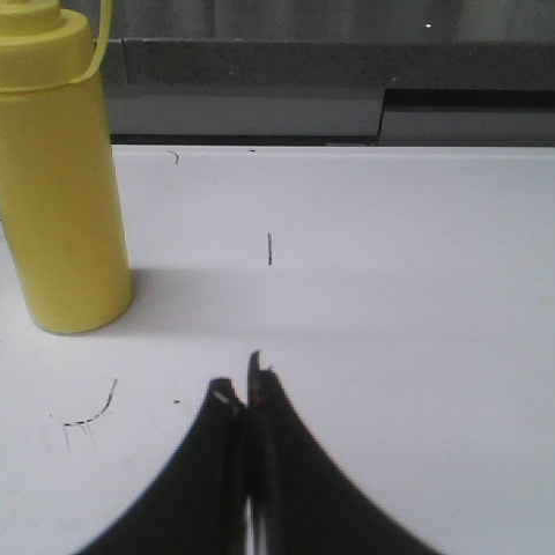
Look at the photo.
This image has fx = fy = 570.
Q1. In end-effector terms, how much left/right and up/down until the tool tip points at the tall yellow plastic squeeze bottle at pixel (26, 57)? A rough figure will do. Reply in plain English.
A1. 9 centimetres to the left and 7 centimetres up should do it.

Q2. How far is the tall yellow plastic squeeze bottle at pixel (26, 57) beyond where the jaws currently end, along the gripper axis? A rough figure will do. Reply in plain English.
A2. Around 15 centimetres to go.

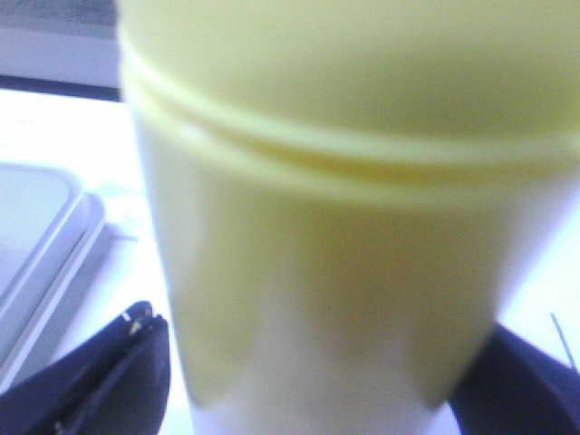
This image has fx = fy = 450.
Q3. In end-effector terms, how much left/right and up/down until the tool tip points at the tall yellow plastic squeeze bottle at pixel (361, 163)? A rough figure will do. Reply in plain English.
A3. 2 centimetres to the right and 4 centimetres up should do it.

Q4. How far is the tall yellow plastic squeeze bottle at pixel (361, 163) beyond where the jaws currently end, along the gripper axis? A rough figure will do. Reply in plain English.
A4. Around 2 centimetres to go.

